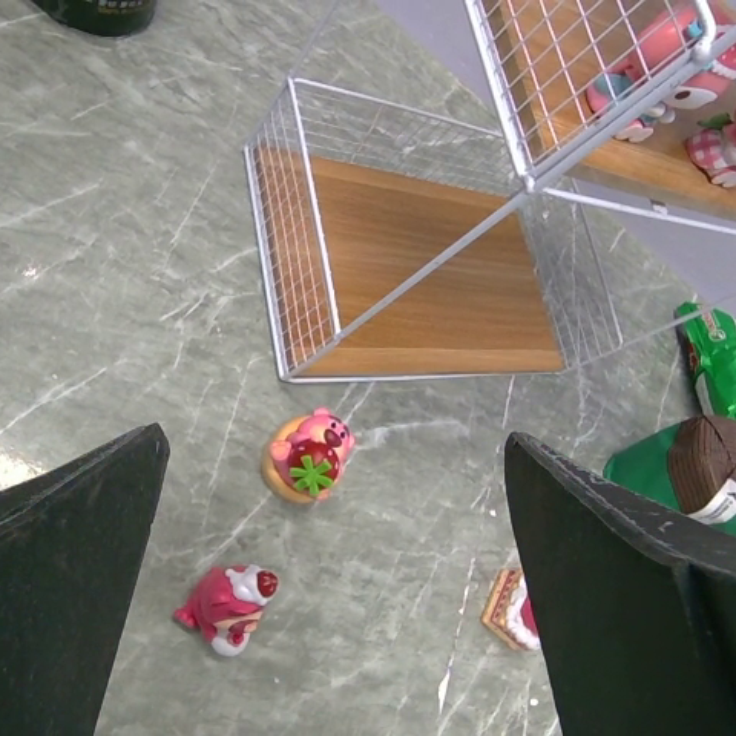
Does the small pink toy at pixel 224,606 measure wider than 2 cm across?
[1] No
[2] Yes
[2] Yes
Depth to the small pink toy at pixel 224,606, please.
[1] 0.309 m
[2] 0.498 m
[1] 0.309 m
